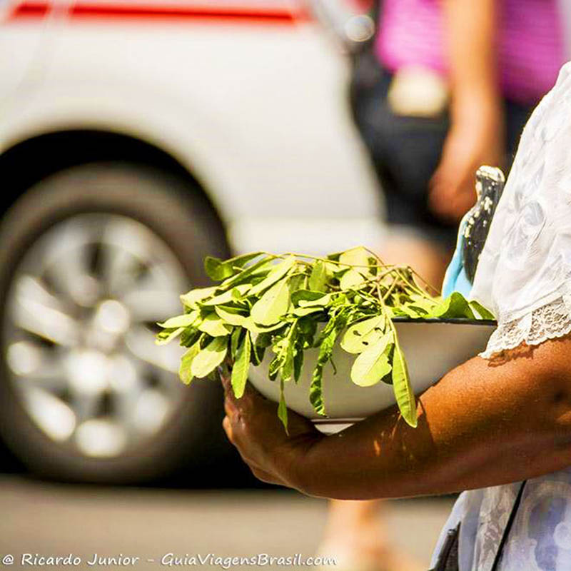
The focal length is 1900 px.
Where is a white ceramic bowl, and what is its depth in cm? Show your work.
Location: (365, 402)
Edges: (266, 396), (494, 327)
Apparent span = sqrt((494 - 266)^2 + (396 - 327)^2) = 238 px
True span: about 21.5 cm
Distance from the camera = focal length * true span / apparent span = 1900 * 21.5 / 238 = 171.6 cm
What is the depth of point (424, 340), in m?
1.713
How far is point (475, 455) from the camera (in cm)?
166.7
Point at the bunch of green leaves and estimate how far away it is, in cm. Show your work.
Location: (307, 319)
Edges: (160, 325), (492, 317)
Apparent span = sqrt((492 - 160)^2 + (325 - 317)^2) = 332 px
True span: about 30.1 cm
Distance from the camera = focal length * true span / apparent span = 1900 * 30.1 / 332 = 172.3 cm
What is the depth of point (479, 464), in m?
1.673
